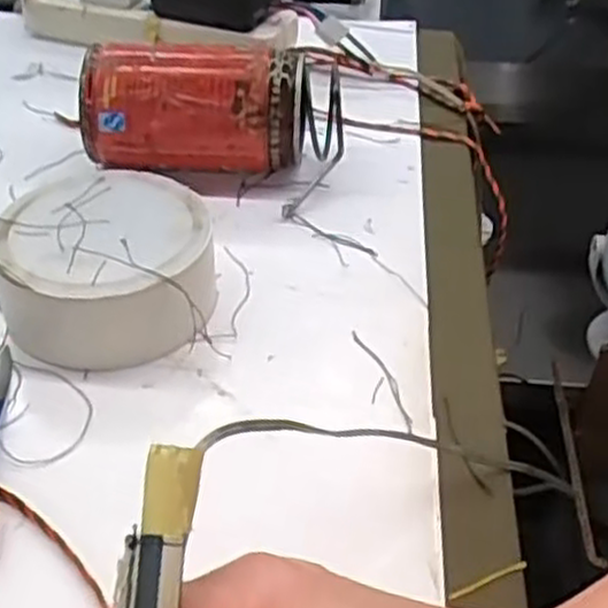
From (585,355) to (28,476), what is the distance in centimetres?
85.1

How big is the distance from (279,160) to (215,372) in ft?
0.482

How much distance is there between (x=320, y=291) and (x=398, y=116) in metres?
0.179

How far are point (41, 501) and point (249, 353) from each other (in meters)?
0.102

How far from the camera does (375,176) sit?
0.456 metres

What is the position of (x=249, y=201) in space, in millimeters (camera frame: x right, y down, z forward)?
(-28, -53, 438)

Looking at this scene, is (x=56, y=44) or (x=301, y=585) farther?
(x=56, y=44)

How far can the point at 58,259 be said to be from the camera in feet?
1.085

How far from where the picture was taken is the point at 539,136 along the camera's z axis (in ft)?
4.970

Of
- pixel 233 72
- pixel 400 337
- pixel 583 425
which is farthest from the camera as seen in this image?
pixel 583 425

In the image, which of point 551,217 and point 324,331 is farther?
point 551,217

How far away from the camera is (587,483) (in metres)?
1.077

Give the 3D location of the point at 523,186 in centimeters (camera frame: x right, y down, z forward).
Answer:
(34.1, -18.3, 132.6)

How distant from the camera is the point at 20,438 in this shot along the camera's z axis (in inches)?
12.01

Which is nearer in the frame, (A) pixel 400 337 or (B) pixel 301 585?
(B) pixel 301 585

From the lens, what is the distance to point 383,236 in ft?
1.349

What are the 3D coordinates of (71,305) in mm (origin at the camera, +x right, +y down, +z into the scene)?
(-88, 0, 318)

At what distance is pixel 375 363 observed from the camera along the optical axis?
34.4 cm

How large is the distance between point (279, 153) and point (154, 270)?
134 mm

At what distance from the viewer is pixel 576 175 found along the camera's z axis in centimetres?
134.7

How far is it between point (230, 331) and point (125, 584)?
0.179 metres

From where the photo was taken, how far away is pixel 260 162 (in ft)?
1.435

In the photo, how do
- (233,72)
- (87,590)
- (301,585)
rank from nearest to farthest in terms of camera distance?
(301,585) < (87,590) < (233,72)
